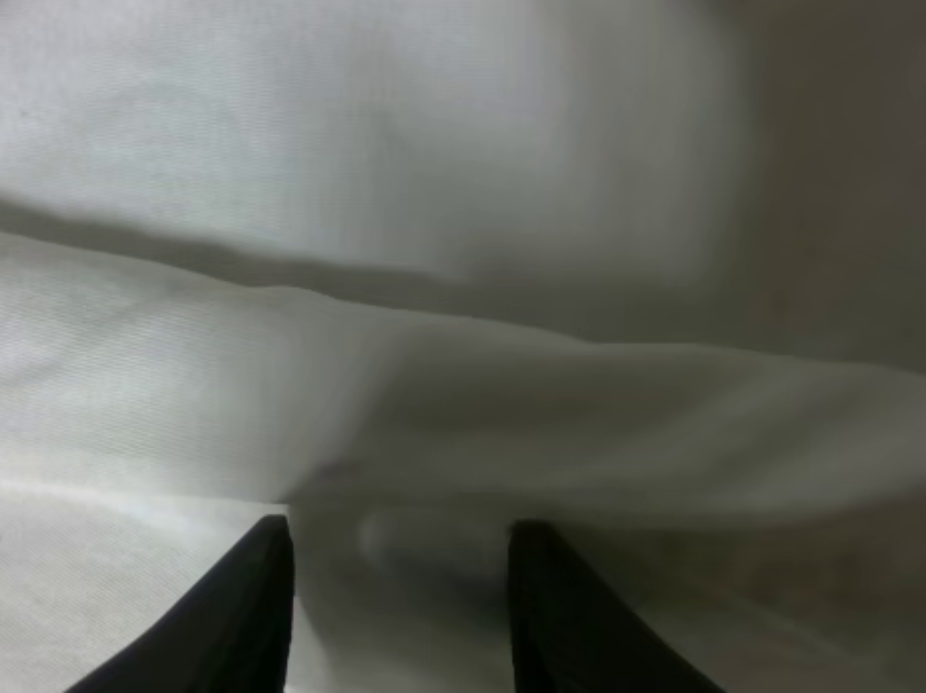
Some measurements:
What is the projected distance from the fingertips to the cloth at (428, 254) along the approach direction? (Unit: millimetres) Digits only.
23
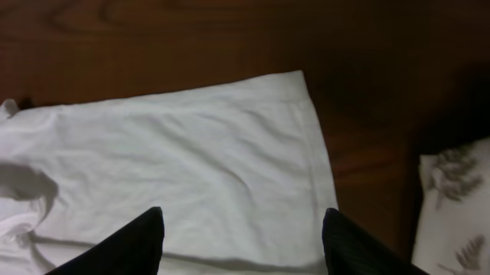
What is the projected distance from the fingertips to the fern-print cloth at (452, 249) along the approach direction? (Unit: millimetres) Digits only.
72
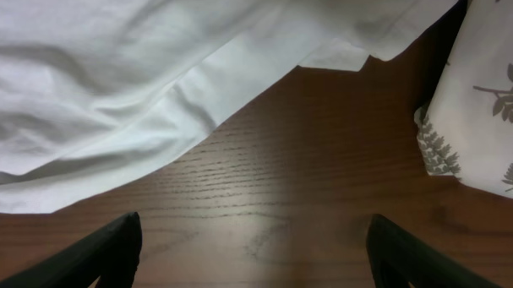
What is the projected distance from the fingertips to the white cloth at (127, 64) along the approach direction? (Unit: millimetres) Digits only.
131
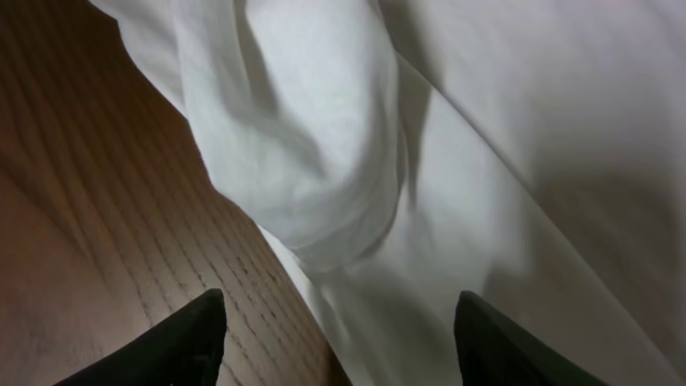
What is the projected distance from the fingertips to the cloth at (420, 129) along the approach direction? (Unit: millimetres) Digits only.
79
